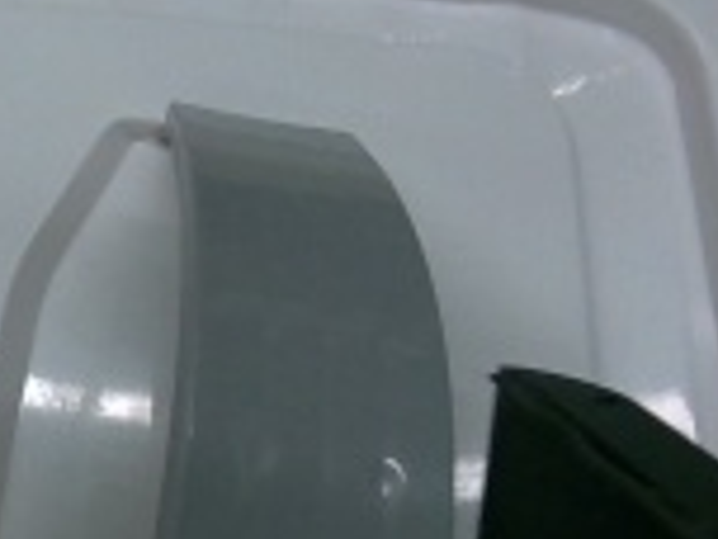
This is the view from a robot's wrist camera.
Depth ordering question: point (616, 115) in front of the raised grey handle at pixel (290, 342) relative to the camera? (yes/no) No.
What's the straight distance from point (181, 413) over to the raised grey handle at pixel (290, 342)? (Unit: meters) 0.012 meters.
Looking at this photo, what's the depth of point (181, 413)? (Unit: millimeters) 90 millimeters.
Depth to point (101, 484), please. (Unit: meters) 0.121 meters.
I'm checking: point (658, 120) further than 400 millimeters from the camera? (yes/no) No.
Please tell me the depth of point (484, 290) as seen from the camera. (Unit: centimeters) 15.5 centimeters.
